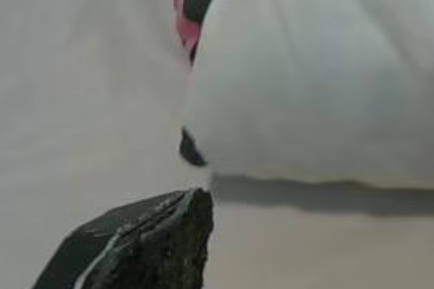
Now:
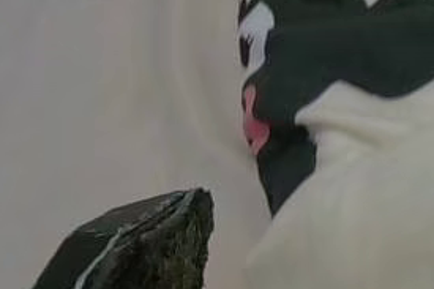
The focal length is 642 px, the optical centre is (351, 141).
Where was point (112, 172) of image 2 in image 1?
[55, 84]
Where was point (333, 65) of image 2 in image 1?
out of view
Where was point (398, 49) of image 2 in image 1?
out of view
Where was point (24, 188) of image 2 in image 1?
out of view
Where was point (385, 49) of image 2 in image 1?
out of view
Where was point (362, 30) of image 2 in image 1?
out of view
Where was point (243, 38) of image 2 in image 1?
out of view
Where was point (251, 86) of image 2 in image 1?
out of view
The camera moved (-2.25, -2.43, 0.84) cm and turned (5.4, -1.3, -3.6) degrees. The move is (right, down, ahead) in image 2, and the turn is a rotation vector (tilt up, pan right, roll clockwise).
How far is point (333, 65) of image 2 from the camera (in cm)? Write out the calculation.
In image 1: out of view, so can't triangulate
Estimated depth ≈ 26.5 cm
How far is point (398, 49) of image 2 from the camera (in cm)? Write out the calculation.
In image 1: out of view, so can't triangulate
Estimated depth ≈ 25.9 cm
